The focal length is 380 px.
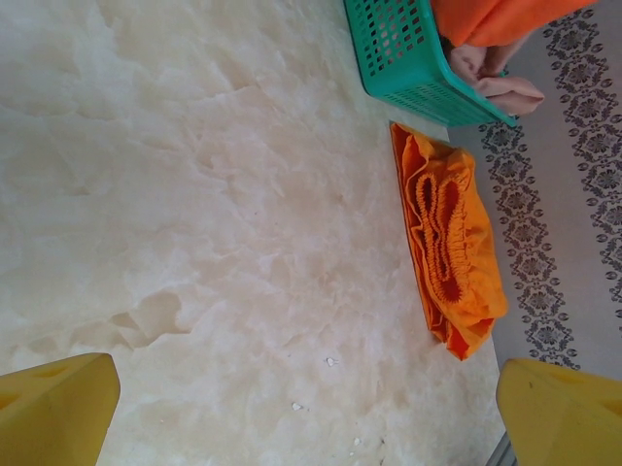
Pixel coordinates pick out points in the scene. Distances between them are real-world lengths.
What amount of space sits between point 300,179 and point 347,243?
0.262ft

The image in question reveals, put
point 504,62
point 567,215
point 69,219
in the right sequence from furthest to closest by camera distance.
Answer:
1. point 567,215
2. point 504,62
3. point 69,219

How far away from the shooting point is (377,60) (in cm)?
43.9

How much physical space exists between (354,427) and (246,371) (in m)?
0.13

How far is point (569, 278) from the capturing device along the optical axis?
2.056 feet

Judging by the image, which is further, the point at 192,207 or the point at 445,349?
the point at 445,349

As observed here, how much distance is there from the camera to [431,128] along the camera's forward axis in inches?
24.31

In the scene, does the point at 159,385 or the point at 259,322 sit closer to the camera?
the point at 159,385

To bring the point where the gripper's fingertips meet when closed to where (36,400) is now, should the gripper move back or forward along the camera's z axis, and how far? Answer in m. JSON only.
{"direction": "back", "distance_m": 0.025}

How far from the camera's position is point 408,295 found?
0.44 metres

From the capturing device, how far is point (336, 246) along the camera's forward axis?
0.35 m

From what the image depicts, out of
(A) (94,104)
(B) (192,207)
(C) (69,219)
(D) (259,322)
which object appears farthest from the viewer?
(D) (259,322)

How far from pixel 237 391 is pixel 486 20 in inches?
14.71

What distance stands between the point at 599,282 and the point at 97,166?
71.1cm

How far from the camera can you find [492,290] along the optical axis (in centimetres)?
50.0

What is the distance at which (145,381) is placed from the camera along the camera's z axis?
199 mm

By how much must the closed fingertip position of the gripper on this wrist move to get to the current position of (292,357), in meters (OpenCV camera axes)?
(-0.010, 0.056, 0.189)

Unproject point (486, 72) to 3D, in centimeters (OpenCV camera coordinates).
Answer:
(23.7, -21.4, 49.4)

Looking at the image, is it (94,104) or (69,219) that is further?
(94,104)

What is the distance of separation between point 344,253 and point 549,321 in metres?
0.49

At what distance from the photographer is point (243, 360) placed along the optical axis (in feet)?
0.82

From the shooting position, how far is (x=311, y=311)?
1.013 ft

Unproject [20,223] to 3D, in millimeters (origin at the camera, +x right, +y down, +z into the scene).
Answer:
(-129, -6, 172)

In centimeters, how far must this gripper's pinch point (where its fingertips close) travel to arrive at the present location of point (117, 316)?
14.1

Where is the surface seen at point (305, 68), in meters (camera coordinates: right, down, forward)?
(0.001, -0.166, 0.376)

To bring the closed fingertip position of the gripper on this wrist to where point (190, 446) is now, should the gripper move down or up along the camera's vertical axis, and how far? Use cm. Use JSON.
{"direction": "down", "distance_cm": 8.2}

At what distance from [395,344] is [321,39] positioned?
33.5cm
